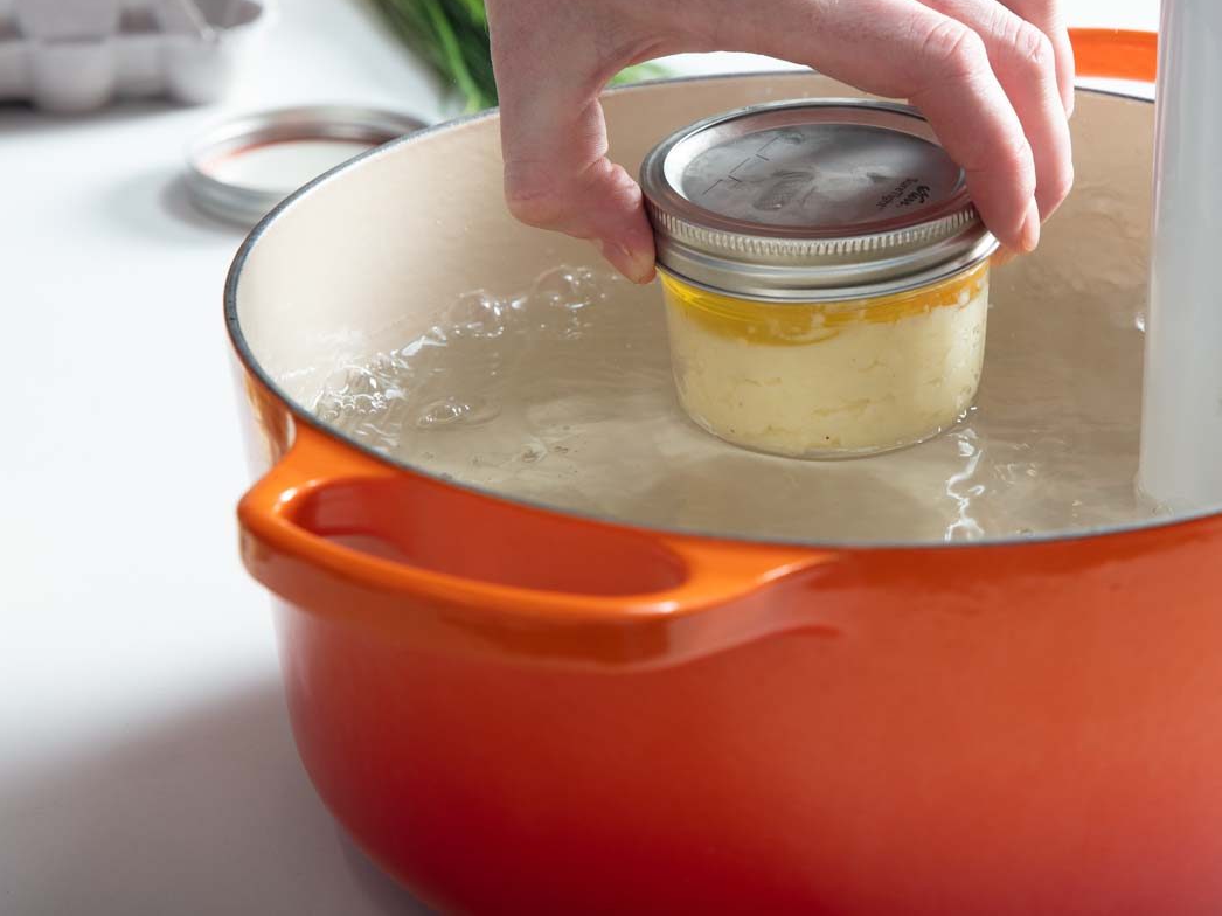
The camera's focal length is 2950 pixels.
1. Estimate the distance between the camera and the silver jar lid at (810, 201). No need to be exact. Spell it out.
six hundred fifty-seven millimetres
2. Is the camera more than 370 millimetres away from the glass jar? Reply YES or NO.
YES
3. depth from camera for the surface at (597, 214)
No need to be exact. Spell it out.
six hundred sixty-one millimetres
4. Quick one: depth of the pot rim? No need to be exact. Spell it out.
five hundred twenty-eight millimetres
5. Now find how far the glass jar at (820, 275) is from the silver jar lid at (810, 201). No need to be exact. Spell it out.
twenty-seven millimetres
